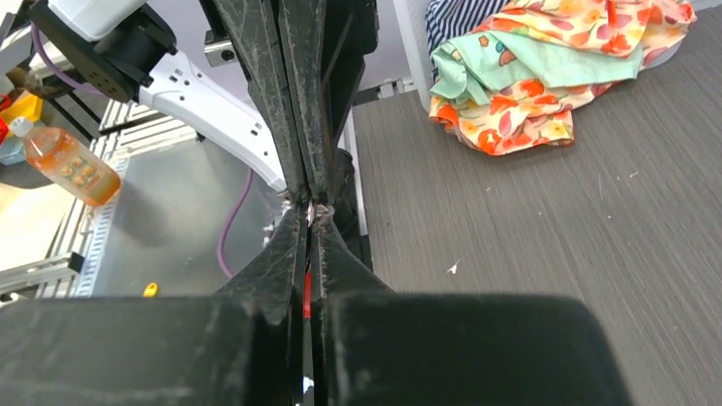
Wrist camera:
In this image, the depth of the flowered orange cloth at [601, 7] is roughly 53 cm.
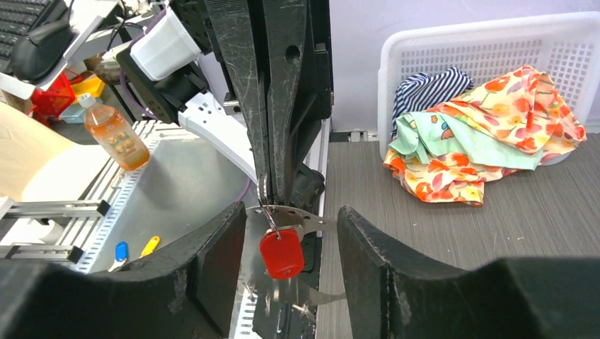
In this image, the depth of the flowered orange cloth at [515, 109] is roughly 53 cm.
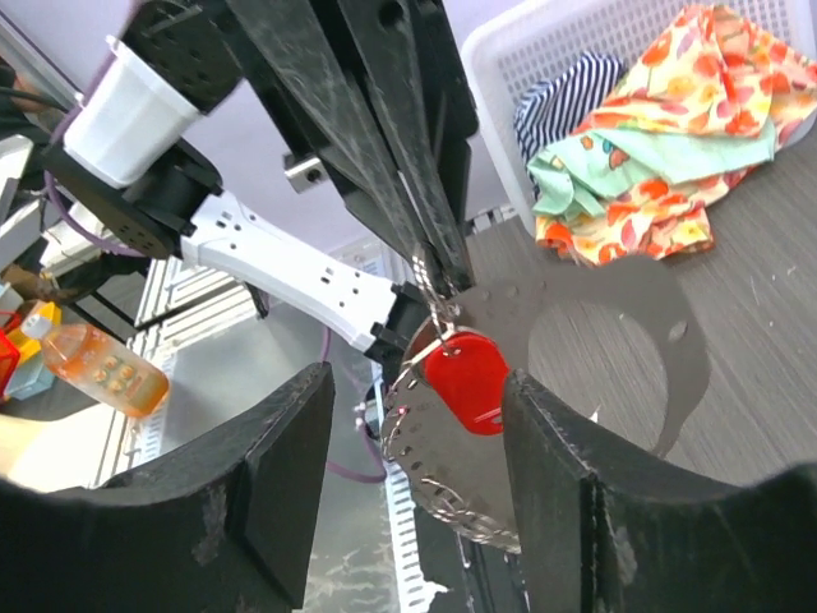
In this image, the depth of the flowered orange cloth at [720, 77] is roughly 57 cm.
